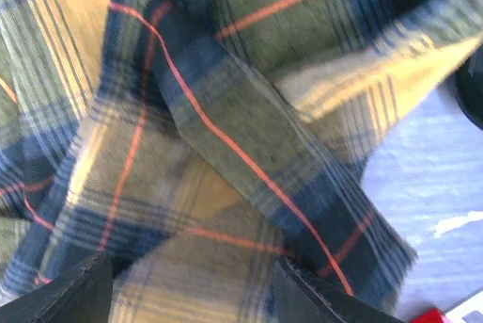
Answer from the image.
**Question:** The plaid cloth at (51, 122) is to the right of the end effector, true? Reply YES or NO.
**Answer:** NO

**Question:** How far in front of the tool tip does the plaid cloth sit along the tool axis, ignoring sideways offset? Roughly is fine. Reply in plain English.
**Answer:** The plaid cloth is 2 inches ahead.

